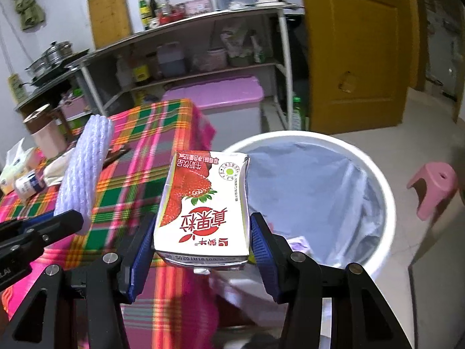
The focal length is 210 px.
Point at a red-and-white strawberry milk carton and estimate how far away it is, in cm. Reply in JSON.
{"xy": [202, 226], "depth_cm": 10.6}
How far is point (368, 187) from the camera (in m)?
0.202
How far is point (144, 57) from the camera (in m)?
1.134
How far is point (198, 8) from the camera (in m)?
0.931
